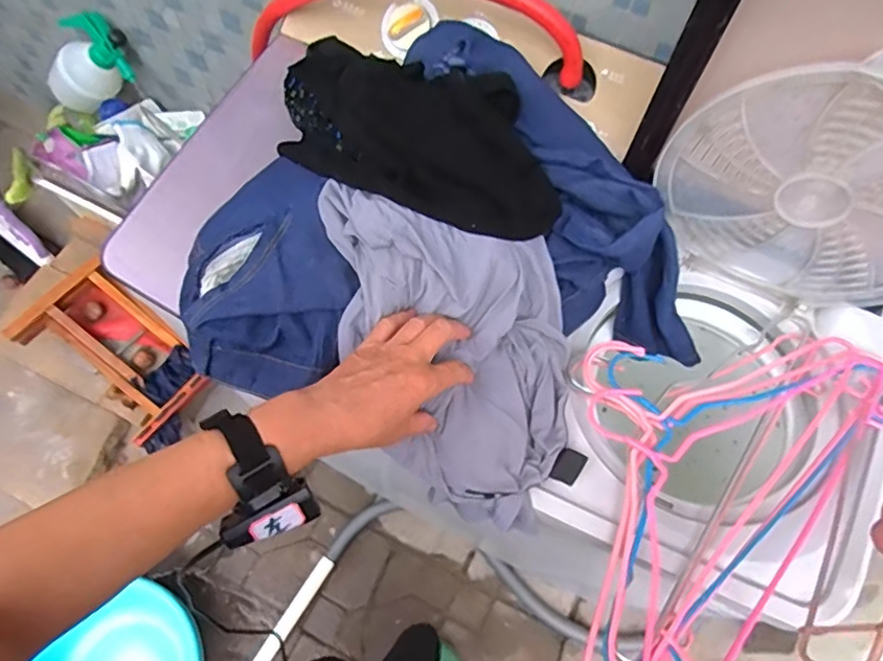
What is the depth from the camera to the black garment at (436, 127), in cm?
58.3
